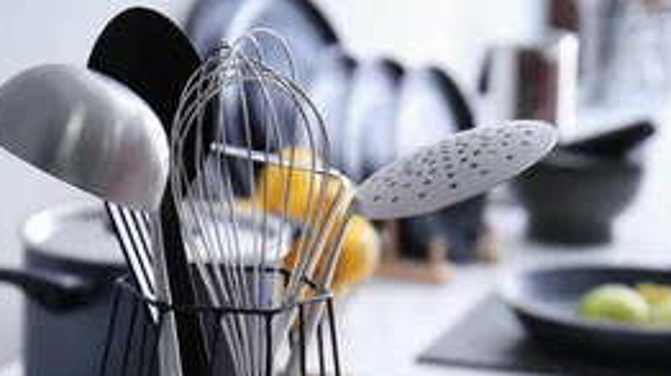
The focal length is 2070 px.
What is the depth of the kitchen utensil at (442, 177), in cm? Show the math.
Edge pixels: (351, 208), (555, 128)
Real size ≈ 9.7 cm
Apparent size = √((555 - 351)² + (208 - 128)²) = 219 px
Distance from the camera = focal length × real size / apparent size = 2070 × 9.7 / 219 = 91.7 cm
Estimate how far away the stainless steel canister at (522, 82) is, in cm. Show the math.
Edge pixels: (562, 31), (562, 133)
Real size ≈ 11.7 cm
Apparent size = 133 - 31 = 102 px
Distance from the camera = focal length × real size / apparent size = 2070 × 11.7 / 102 = 237.4 cm
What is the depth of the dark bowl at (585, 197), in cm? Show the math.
Edge pixels: (511, 183), (641, 183)
Real size ≈ 13.1 cm
Apparent size = 641 - 511 = 130 px
Distance from the camera = focal length × real size / apparent size = 2070 × 13.1 / 130 = 208.6 cm
